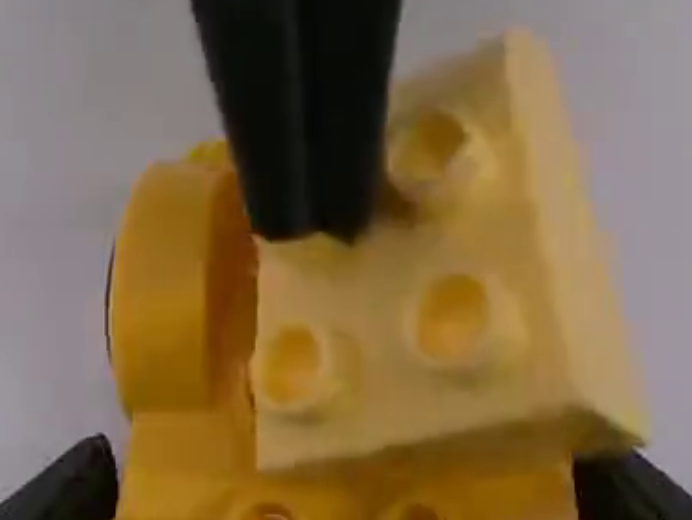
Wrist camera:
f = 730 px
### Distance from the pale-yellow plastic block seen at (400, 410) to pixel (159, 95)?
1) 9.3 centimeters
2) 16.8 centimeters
1) 9.3 centimeters

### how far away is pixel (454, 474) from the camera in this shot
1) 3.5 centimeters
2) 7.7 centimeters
2) 7.7 centimeters

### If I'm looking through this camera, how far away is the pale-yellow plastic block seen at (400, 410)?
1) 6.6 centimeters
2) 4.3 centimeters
1) 6.6 centimeters

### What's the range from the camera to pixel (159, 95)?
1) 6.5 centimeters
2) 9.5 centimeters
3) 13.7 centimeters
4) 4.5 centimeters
3) 13.7 centimeters

